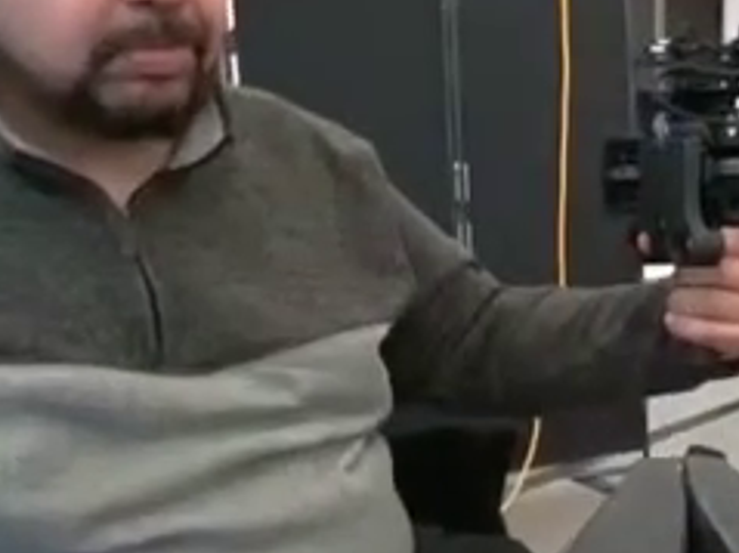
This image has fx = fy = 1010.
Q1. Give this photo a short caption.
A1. Man holding a black mechanical device

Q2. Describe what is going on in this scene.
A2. A bearded man in a two-tone pullover reaches out one arm and grips a black mechanical device. Behind him are dark panels with a cable hanging down in front of them. Two dark grey tips poke into view at the lower right.

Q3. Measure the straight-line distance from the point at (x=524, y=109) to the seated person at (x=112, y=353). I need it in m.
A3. 1.87 m

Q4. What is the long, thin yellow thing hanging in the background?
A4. It looks like a yellow cable or cord.

